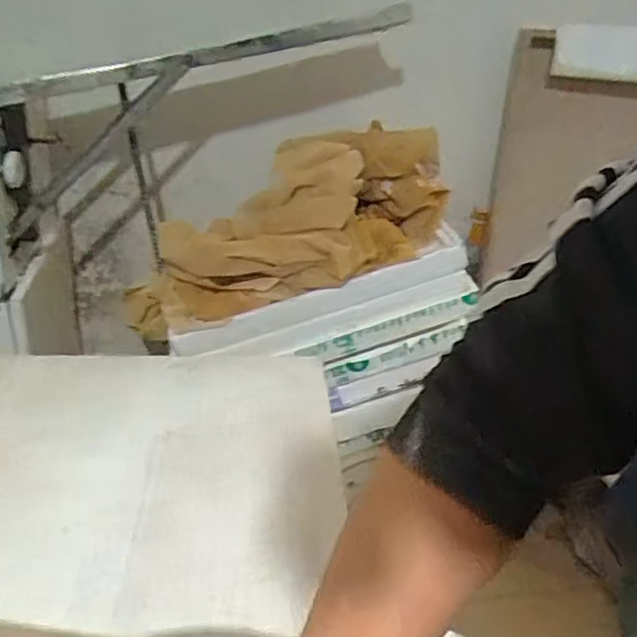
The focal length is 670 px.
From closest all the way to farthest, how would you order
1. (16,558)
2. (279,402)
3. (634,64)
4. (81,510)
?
(16,558)
(81,510)
(279,402)
(634,64)

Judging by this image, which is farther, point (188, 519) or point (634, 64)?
point (634, 64)

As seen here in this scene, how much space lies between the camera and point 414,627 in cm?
29.9

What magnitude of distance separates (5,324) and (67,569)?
0.715m

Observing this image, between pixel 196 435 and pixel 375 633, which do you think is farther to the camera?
pixel 196 435

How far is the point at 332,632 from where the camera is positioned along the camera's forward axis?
11.81 inches

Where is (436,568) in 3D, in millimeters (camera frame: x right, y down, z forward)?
(53, 114, 305)

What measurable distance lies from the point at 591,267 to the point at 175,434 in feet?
1.684

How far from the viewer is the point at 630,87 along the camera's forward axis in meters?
1.466

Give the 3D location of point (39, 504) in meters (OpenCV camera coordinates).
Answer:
(-0.249, 0.166, 0.598)

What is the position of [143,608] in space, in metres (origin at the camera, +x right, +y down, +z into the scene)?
(-0.130, 0.215, 0.496)

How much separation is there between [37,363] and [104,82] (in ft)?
1.538

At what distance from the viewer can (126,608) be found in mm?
495

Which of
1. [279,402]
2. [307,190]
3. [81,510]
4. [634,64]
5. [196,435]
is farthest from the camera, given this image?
[634,64]

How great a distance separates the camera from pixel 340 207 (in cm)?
126.2

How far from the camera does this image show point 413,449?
327mm

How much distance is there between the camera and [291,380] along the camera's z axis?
81.5 centimetres

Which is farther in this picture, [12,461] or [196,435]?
[196,435]

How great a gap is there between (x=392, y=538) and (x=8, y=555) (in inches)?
14.87

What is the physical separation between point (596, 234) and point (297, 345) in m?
1.045

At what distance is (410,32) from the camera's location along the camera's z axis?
46.68 inches

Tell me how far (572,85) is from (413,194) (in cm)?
42.0

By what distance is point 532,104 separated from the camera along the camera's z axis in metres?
1.391
